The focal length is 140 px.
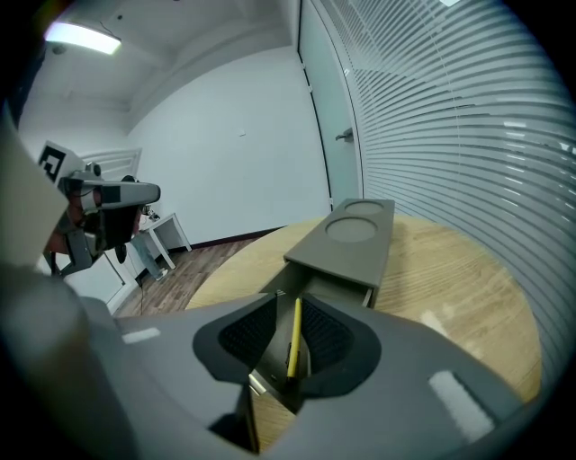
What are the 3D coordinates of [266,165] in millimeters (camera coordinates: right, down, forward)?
(-274, -757, 1550)

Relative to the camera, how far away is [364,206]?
26.8cm

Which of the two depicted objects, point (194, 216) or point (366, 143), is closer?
point (366, 143)

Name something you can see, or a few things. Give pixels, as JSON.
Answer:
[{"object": "yellow utility knife", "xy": [295, 341]}]

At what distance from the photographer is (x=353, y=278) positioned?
0.384ft

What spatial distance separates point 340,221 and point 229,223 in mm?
1968

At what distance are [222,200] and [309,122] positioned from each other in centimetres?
148.6

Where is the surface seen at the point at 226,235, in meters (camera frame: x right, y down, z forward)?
(-1.000, 0.124, 2.041)

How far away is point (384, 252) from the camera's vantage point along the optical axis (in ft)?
0.440

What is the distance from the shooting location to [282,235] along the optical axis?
38.1cm

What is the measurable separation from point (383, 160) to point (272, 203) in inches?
56.59

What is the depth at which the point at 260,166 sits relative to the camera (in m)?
1.556

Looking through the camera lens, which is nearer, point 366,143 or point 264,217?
point 366,143

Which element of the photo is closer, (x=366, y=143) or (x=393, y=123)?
(x=393, y=123)

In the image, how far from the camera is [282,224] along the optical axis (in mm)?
1912

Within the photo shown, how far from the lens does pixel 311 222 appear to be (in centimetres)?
42.2

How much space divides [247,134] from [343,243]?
1741 millimetres

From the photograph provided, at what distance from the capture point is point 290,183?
1.642m
